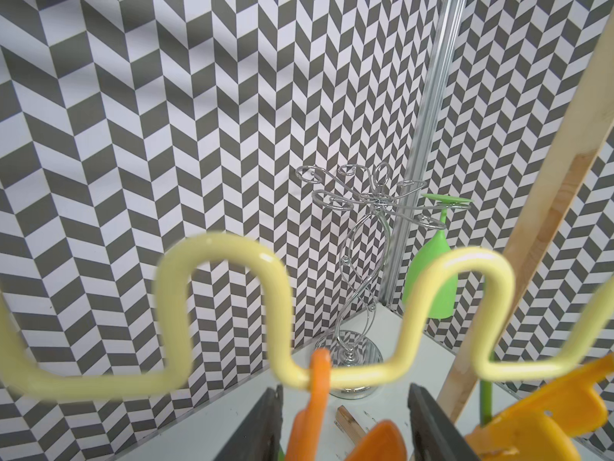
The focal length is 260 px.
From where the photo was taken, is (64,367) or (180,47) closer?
(180,47)

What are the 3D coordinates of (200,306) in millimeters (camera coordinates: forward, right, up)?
(375, -147, -102)

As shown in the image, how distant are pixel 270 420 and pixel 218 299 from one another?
33.8 cm

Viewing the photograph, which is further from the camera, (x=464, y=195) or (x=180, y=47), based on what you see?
(x=464, y=195)

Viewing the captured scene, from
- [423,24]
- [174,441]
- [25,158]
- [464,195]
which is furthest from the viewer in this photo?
[464,195]

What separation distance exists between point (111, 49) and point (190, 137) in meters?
0.08

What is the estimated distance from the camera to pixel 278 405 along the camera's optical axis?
0.271 feet

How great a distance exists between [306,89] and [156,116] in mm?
186

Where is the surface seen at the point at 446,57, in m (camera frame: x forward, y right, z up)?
(0.472, 0.262, 0.300)

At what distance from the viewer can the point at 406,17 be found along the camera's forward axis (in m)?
0.42

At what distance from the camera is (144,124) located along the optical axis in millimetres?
271

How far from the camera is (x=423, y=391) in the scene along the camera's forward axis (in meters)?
0.08

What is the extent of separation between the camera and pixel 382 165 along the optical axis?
0.51m

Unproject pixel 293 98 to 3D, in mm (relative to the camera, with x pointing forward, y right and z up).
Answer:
(354, -14, 162)

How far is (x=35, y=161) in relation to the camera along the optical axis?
239mm

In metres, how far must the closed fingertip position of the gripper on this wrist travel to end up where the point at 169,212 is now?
0.28

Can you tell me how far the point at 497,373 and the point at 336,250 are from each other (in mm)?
443

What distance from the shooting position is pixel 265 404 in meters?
0.08

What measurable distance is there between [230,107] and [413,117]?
0.38 metres

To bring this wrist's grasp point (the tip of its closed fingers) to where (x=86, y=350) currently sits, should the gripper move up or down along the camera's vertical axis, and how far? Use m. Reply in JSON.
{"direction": "down", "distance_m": 0.069}

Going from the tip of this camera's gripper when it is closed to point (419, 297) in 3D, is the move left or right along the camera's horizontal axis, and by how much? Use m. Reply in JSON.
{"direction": "right", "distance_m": 0.017}

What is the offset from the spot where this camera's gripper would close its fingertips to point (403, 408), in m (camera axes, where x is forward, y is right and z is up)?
(0.320, 0.156, -0.230)

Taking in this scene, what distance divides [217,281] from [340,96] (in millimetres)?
315

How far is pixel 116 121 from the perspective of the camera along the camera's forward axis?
0.850 ft

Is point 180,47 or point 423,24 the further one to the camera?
point 423,24

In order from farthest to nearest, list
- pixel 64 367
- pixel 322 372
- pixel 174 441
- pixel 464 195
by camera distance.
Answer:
pixel 464 195
pixel 174 441
pixel 64 367
pixel 322 372

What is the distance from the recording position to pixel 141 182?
285 mm
